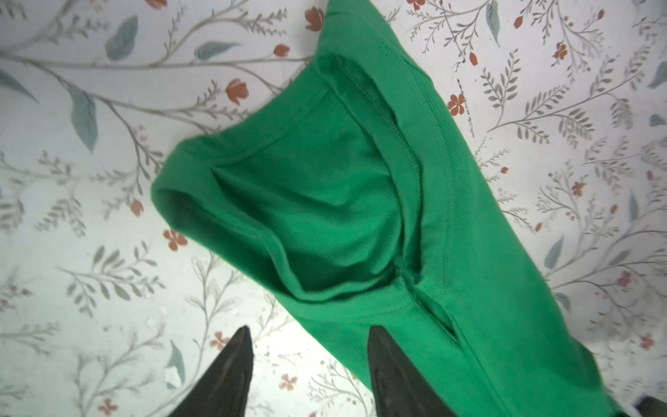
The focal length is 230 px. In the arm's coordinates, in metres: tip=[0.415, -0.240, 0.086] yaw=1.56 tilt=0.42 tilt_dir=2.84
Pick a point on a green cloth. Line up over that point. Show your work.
Green cloth: pixel (339, 197)
Going straight down, the gripper lands at: (301, 274)
Offset right in the image ≈ 0.027 m
Offset up in the image ≈ 0.052 m
Image right, in the arm's axes = (cos(yaw), sin(yaw)) = (cos(1.56), sin(1.56)) = (0.011, 1.000)
Image up, in the arm's axes = (-sin(yaw), cos(yaw)) = (-1.000, 0.011)
Move = offset right × image right + offset up × image up = 0.027 × (0.011, 1.000) + 0.052 × (-1.000, 0.011) = (-0.052, 0.028) m
Goal = tip + move = (0.415, -0.240) + (-0.052, 0.028) = (0.363, -0.212) m
Length of the move = √((-0.052)² + 0.028²) = 0.059 m
Lined up before the move (within 0.02 m)? 0.059 ≥ 0.02, so no
